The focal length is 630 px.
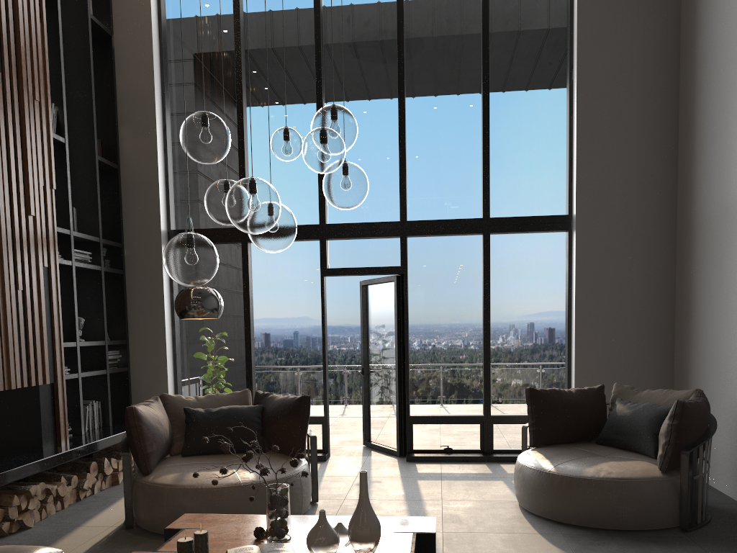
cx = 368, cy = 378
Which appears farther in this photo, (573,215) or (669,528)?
(573,215)

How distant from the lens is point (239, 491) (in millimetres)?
4286

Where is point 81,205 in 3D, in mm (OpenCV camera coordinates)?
(-2854, -1726, 6270)

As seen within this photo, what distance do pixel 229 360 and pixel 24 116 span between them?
3.03 metres

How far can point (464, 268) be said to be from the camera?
21.8 feet

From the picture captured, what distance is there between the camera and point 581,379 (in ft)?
20.8

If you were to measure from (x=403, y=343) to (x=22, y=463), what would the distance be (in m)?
3.75

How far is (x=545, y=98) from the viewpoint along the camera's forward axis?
6424 millimetres

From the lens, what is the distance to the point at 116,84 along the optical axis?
6622mm

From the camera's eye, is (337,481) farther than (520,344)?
No

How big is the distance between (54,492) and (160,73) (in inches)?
178

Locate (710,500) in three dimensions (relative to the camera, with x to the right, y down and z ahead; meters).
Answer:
(2.69, 0.96, 4.97)

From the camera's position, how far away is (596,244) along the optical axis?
623 cm

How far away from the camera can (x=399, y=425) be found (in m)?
6.84

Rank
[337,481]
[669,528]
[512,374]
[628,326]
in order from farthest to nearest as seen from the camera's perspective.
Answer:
[512,374] > [628,326] > [337,481] > [669,528]

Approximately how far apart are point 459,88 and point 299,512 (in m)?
4.63

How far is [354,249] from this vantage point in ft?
22.2

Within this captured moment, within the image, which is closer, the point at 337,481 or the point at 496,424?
the point at 337,481

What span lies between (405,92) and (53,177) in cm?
354

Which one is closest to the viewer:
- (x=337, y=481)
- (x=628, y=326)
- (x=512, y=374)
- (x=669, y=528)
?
(x=669, y=528)

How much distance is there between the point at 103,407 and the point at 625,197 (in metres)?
5.62

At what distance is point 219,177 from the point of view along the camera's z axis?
22.5ft

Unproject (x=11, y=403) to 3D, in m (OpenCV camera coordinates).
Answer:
(-2.82, 0.19, 4.97)
